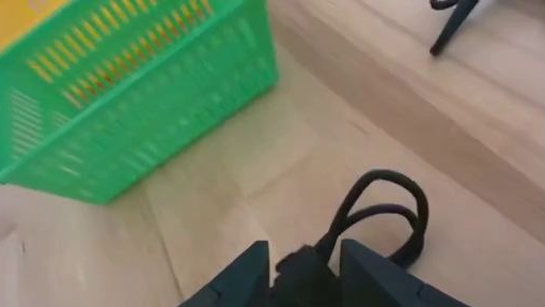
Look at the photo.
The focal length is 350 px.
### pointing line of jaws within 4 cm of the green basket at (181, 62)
No

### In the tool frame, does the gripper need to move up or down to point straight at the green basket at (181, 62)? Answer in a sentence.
Move up.

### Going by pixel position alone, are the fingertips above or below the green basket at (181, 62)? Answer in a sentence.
The fingertips appear below the green basket at (181, 62) in the picture.

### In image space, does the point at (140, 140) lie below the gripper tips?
No.

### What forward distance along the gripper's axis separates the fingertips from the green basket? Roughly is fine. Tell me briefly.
Still 6 cm.

